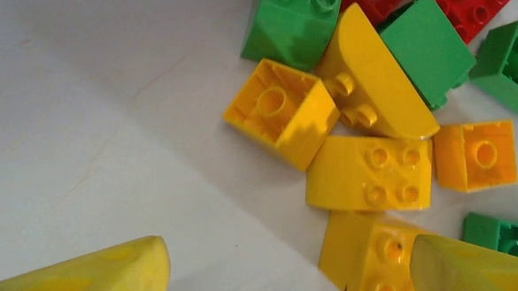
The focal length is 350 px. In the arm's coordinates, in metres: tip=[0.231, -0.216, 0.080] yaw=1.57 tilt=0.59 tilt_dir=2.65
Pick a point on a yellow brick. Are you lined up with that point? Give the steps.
Yellow brick: pixel (372, 258)
Going straight down, the gripper lands at: (247, 212)
Error right in the picture ≈ 0.040 m
Error up in the picture ≈ -0.013 m
Picture right, in the arm's axes = (cos(yaw), sin(yaw)) = (cos(1.57), sin(1.57)) = (0.001, 1.000)
Picture up, in the arm's axes = (-sin(yaw), cos(yaw)) = (-1.000, 0.001)
Move = error right * picture right + error up * picture up = 0.040 * (0.001, 1.000) + (-0.013) * (-1.000, 0.001) = (0.013, 0.040) m
Target = tip + move = (0.231, -0.216) + (0.013, 0.040) = (0.244, -0.176) m
Distance to move = sqrt(0.013^2 + 0.040^2) = 0.042 m
Lined up (within 0.02 m)? 0.042 >= 0.02, so no
